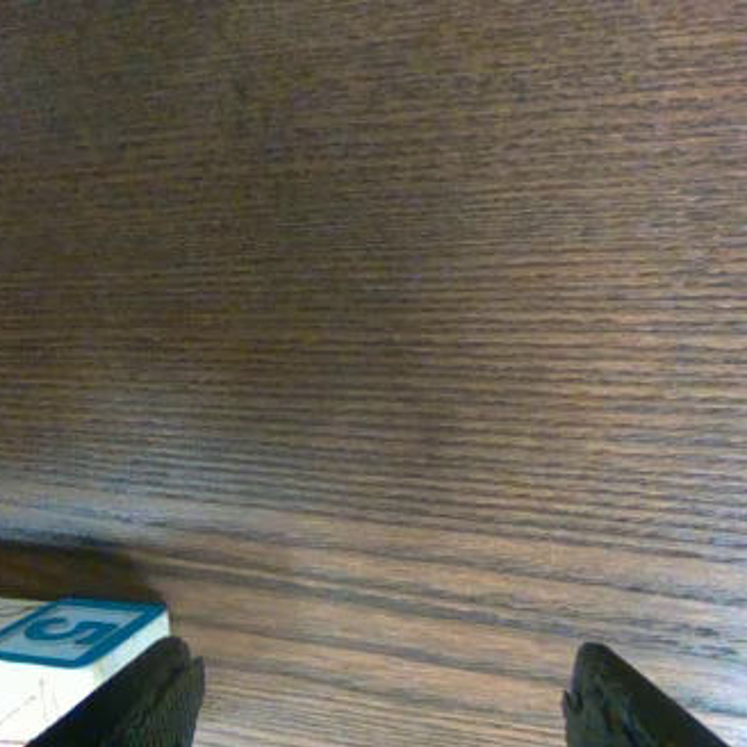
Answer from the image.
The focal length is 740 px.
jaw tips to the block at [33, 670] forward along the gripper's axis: 33 millimetres
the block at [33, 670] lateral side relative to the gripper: left
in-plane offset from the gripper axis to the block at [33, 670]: left by 65 millimetres; down by 31 millimetres
